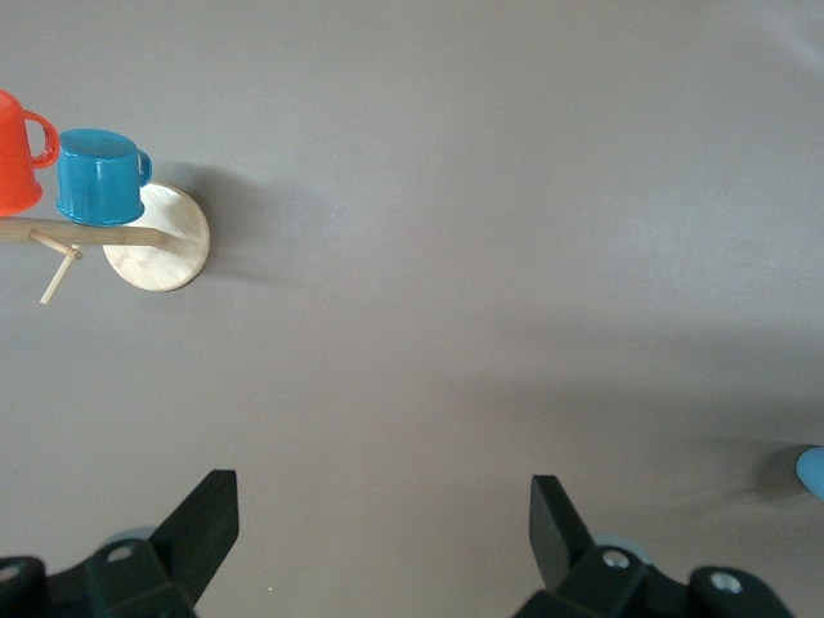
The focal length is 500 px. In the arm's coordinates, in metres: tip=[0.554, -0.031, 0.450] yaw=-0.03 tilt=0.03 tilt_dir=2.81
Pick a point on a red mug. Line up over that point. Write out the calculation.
Red mug: at (21, 192)
Where the gripper would land: (418, 336)
Gap right in the image ≈ -0.276 m
Gap up in the image ≈ 0.139 m
Image right, in the arm's axes = (cos(yaw), sin(yaw)) = (cos(-0.03), sin(-0.03)) = (1.000, -0.030)
Image up, in the arm's axes = (-sin(yaw), cos(yaw)) = (0.030, 1.000)
Move = gap right * image right + gap up * image up = -0.276 * (1.000, -0.030) + 0.139 * (0.030, 1.000) = (-0.272, 0.147) m
New position = tip + move = (0.554, -0.031) + (-0.272, 0.147) = (0.282, 0.116) m
Distance to move = sqrt((-0.272)^2 + 0.147^2) = 0.309 m
Lined up before moving (within 0.02 m)? 0.309 >= 0.02, so no
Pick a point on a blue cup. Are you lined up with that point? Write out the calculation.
Blue cup: at (104, 170)
Where the gripper would land: (418, 336)
Gap right in the image ≈ -0.277 m
Gap up in the image ≈ 0.175 m
Image right, in the arm's axes = (cos(yaw), sin(yaw)) = (cos(-0.03), sin(-0.03)) = (1.000, -0.030)
Image up, in the arm's axes = (-sin(yaw), cos(yaw)) = (0.030, 1.000)
Move = gap right * image right + gap up * image up = -0.277 * (1.000, -0.030) + 0.175 * (0.030, 1.000) = (-0.272, 0.183) m
New position = tip + move = (0.554, -0.031) + (-0.272, 0.183) = (0.282, 0.152) m
Distance to move = sqrt((-0.272)^2 + 0.183^2) = 0.328 m
Lined up (within 0.02 m)? 0.328 >= 0.02, so no
